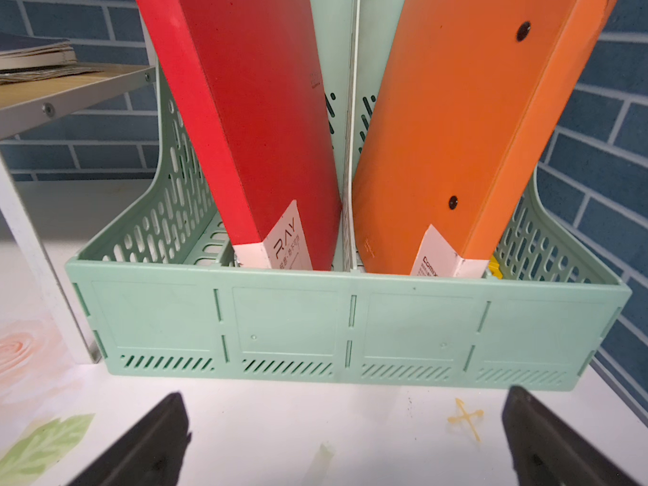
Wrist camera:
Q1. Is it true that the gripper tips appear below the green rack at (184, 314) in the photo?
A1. Yes.

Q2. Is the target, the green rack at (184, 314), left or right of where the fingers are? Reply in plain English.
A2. The green rack at (184, 314) lies to the gripper's left.

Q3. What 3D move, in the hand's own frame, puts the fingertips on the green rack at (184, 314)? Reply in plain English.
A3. Using the gripper's own axes, the move from the fingertips to the green rack at (184, 314) is 9.6 cm left, 5.1 cm down and 9.0 cm forward.

